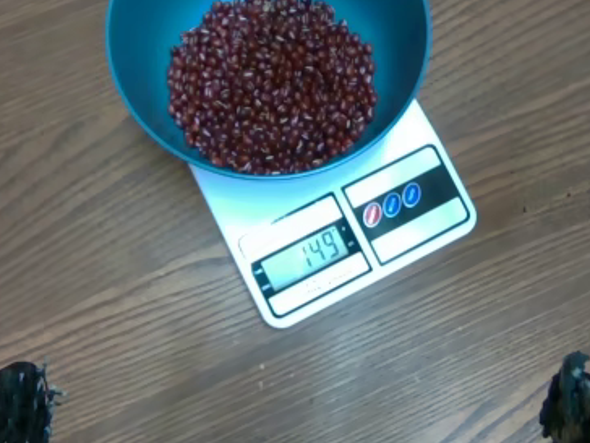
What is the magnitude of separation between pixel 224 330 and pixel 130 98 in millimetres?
155

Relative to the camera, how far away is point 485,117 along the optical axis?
1.207ft

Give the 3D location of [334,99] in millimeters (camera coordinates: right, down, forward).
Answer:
(24, -73, 314)

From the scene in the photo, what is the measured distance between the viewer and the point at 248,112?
0.31m

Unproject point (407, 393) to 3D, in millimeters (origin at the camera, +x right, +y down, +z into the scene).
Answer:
(71, 108, 332)

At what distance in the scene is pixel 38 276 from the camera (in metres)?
0.35

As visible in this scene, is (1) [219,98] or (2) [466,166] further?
(2) [466,166]

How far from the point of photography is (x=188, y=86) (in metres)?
0.32

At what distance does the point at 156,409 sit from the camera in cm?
33.1

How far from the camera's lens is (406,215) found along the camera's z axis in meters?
0.34

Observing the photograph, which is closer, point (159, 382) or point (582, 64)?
point (159, 382)

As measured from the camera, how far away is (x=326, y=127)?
31.0cm

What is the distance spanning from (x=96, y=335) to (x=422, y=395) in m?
0.21

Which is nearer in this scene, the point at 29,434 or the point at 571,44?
the point at 29,434

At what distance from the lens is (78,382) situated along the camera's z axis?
334 mm

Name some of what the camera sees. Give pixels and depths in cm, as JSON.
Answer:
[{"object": "round deep blue bowl", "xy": [133, 12], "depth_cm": 28.8}, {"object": "small flat white rectangular scale", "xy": [336, 245], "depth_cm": 33.4}]

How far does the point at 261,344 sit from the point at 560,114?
0.861 ft

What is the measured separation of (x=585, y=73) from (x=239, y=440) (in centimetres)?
34.8
